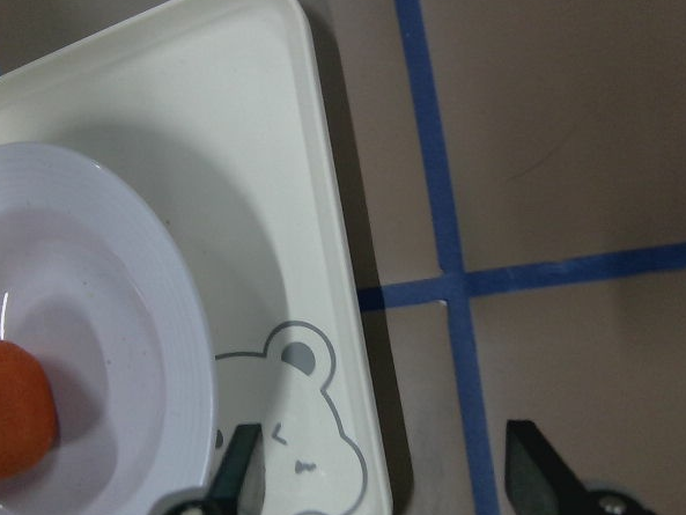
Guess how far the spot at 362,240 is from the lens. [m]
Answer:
0.225
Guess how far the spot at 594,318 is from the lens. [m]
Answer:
0.193
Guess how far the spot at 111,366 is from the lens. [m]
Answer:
0.265
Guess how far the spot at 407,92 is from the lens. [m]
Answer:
0.214
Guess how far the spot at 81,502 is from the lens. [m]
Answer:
0.271
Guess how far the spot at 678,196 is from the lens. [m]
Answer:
0.181
